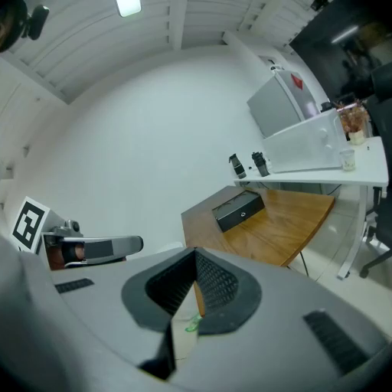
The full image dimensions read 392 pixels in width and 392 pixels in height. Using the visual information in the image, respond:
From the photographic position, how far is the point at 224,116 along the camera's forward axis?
1130mm

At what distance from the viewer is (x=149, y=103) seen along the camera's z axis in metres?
0.98

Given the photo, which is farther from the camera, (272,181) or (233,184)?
(233,184)

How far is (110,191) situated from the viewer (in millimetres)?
1031

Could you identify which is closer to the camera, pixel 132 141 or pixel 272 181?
pixel 272 181

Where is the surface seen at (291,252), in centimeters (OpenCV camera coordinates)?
(26.5, 15.7, 24.8)

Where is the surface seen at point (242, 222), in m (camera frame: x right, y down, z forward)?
(0.217, 0.125, 0.516)

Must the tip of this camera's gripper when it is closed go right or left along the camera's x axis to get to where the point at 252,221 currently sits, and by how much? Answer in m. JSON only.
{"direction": "right", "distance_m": 0.257}

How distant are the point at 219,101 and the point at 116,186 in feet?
4.84

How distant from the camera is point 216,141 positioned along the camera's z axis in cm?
115.0

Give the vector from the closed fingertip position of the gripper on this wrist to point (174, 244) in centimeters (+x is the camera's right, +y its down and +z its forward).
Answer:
(-20.1, 43.5, 98.7)

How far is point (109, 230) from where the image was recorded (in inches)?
42.03

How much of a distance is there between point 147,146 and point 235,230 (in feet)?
3.54

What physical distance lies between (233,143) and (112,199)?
141.9cm

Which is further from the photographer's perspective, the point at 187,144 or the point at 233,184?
the point at 233,184

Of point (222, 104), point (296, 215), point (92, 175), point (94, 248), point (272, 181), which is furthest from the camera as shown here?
point (222, 104)

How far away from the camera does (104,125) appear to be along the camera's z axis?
929mm

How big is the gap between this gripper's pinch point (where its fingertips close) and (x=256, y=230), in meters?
0.40

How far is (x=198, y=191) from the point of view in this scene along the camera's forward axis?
3.885 feet

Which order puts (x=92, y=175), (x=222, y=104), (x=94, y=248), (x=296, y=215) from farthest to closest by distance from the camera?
(x=222, y=104) > (x=92, y=175) > (x=296, y=215) > (x=94, y=248)

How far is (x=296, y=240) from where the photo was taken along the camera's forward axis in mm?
268

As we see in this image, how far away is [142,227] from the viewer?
112.8 centimetres

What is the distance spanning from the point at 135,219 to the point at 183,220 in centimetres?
53.7

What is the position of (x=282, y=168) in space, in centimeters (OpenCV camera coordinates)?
(56.6, -17.5, 64.7)

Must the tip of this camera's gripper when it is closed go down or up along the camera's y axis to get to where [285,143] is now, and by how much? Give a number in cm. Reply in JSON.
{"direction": "up", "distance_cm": 34.6}

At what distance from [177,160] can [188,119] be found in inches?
17.97

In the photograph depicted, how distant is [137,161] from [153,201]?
1.409 feet
